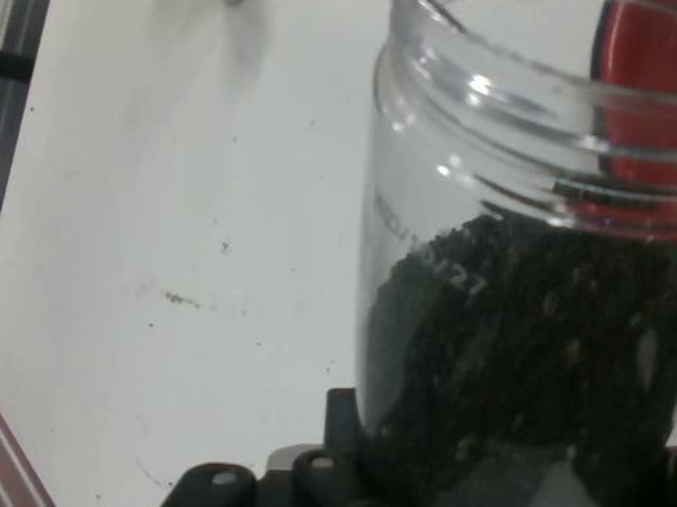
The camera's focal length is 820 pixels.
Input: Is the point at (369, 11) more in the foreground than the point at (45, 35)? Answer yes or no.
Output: Yes.
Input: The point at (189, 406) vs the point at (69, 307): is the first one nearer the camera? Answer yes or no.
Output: Yes.
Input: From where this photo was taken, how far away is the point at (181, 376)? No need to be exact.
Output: 50 cm from the camera.
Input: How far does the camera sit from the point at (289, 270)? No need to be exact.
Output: Roughly 43 cm.
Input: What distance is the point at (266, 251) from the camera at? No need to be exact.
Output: Its depth is about 45 cm.
